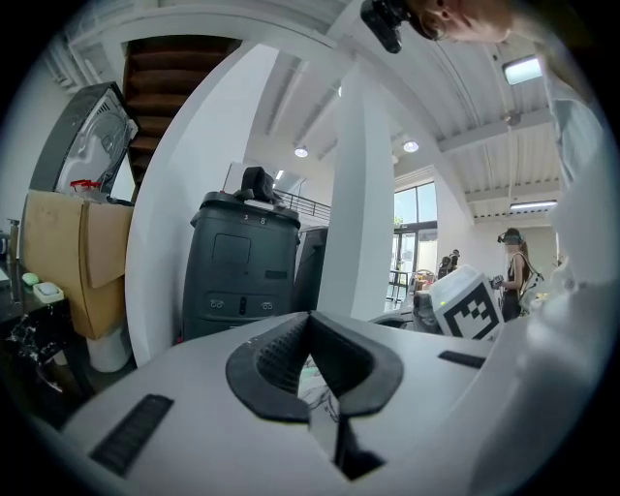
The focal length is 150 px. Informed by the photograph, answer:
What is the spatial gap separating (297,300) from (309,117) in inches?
205.37

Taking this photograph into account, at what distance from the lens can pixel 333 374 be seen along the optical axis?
75 mm

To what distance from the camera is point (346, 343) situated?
0.068 m

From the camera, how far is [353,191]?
588 millimetres

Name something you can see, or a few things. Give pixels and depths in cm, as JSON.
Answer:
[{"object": "big dark bin", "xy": [241, 266], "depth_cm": 61.2}]

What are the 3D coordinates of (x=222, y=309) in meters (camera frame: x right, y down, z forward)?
(-0.378, 0.291, 0.561)

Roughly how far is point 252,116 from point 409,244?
6.401 meters

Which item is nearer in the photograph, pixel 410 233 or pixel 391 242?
pixel 391 242

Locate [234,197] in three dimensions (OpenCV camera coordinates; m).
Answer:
(-0.301, -0.193, 0.553)

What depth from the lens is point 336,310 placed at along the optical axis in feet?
1.821

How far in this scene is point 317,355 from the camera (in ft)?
0.304

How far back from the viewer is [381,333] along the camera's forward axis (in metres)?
0.068

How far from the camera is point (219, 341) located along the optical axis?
0.202 feet

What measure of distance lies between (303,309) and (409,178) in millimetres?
6516

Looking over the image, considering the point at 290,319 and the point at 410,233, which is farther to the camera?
the point at 410,233

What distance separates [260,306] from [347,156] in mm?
852

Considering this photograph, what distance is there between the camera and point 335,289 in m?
0.589

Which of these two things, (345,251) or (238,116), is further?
(238,116)
